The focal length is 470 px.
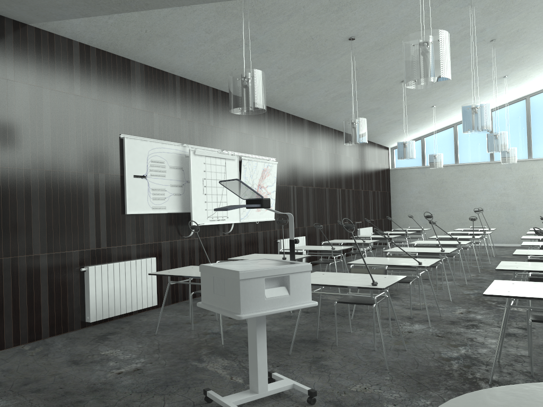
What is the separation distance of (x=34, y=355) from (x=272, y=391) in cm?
250

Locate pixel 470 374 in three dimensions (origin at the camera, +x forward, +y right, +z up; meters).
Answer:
(3.56, 1.51, -1.30)

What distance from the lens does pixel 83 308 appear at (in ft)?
17.4

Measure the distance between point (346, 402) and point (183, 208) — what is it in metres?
4.18

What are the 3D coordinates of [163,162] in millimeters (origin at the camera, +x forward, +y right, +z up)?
(6394, -1475, 559)

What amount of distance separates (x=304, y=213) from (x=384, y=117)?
377 cm

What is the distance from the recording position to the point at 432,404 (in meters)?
3.06

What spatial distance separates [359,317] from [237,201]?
115 inches

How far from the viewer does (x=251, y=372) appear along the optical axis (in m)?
3.15

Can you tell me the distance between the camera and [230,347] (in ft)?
14.5

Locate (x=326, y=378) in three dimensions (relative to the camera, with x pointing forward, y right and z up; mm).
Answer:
(3569, 421, -1330)

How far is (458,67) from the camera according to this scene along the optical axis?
9.81 meters

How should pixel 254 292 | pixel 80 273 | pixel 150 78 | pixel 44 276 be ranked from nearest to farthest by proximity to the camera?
pixel 254 292
pixel 44 276
pixel 80 273
pixel 150 78

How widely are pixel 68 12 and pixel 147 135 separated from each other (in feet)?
6.88

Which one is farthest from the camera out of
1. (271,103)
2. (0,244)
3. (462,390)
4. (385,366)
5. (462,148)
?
(462,148)

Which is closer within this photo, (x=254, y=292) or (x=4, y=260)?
(x=254, y=292)

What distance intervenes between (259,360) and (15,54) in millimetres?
3914

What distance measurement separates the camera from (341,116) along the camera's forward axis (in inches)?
430

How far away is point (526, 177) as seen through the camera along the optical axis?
538 inches

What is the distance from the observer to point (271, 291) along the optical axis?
2919 mm

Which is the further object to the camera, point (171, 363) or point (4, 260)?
point (4, 260)

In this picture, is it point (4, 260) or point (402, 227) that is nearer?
point (4, 260)

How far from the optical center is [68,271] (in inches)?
202
